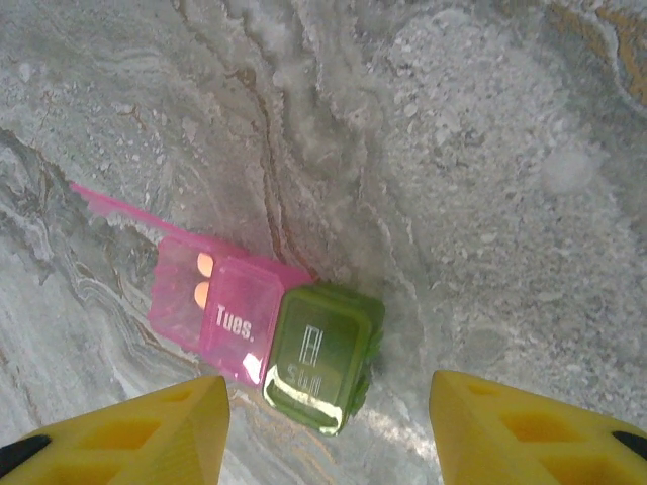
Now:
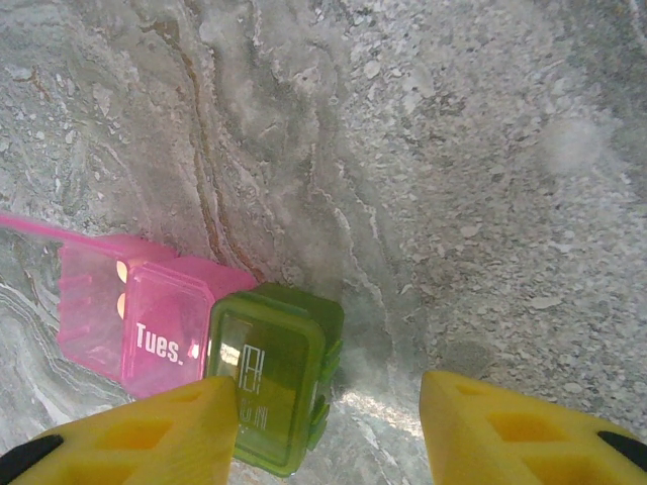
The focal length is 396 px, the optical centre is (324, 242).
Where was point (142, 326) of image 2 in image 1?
[222, 308]
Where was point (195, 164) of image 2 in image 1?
[264, 182]
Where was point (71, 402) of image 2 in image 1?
[144, 381]
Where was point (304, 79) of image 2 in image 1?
[356, 117]
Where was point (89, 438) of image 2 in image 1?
on the gripper
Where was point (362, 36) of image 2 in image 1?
[403, 85]
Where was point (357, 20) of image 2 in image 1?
[399, 73]
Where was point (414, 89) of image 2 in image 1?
[444, 126]
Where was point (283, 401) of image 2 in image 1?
[336, 368]
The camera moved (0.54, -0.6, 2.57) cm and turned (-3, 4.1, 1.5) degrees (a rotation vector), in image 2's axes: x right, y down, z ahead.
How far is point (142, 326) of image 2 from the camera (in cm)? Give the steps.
Same point in image 1: (222, 308)
Lens distortion: small
Without the rotation = (222, 308) rotated by (3, -4.1, -1.5) degrees = (194, 291)
Shift in x = 194 - 142 = 52 px
Pixels from centre = 194 - 324 = -130 px
Depth = (focal length * move right - pixels from centre * move ahead) / shift = (396 * 0.54 - (-130) * 2.57) / 52 = (213.84 - (-334.1)) / 52 = 547.94 / 52 = 10.5 cm
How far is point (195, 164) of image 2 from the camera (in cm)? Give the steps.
Same point in image 1: (264, 182)
Lens distortion: small
Without the rotation = (264, 182) rotated by (3, -4.1, -1.5) degrees = (232, 162)
Shift in x = 232 - 195 = 37 px
Pixels from centre = 232 - 324 = -92 px
Depth = (focal length * move right - pixels from centre * move ahead) / shift = (396 * 0.54 - (-92) * 2.57) / 37 = (213.84 - (-236.44)) / 37 = 450.28 / 37 = 12.2 cm
